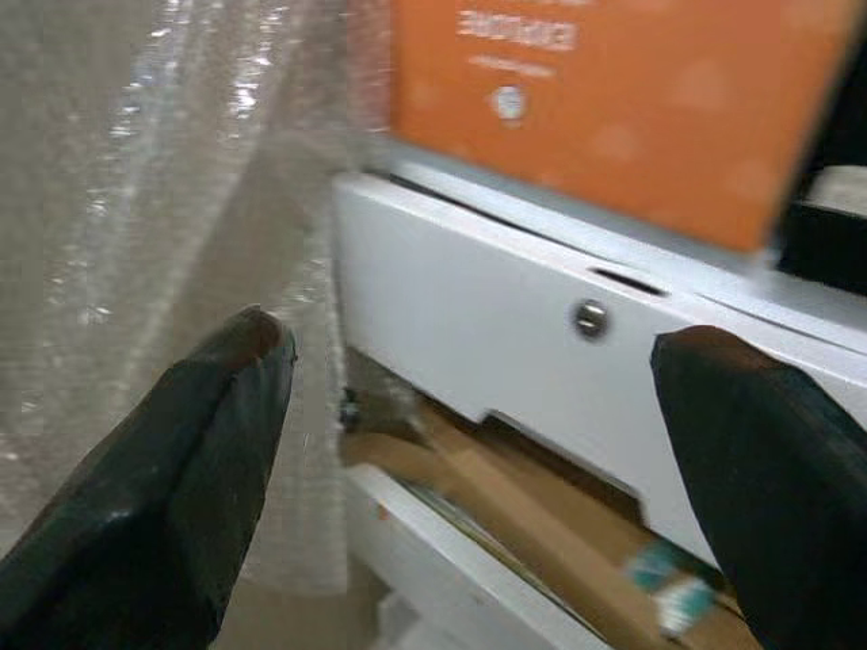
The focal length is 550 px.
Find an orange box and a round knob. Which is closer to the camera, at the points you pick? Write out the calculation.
Orange box: at (610, 95), depth ≈ 24.6 cm
Round knob: at (592, 318), depth ≈ 28.3 cm
Compare the depths: 24.6 < 28.3
Closer to the camera: orange box
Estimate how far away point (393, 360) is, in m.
0.401
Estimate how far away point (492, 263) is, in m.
0.308
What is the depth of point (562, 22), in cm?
24.4
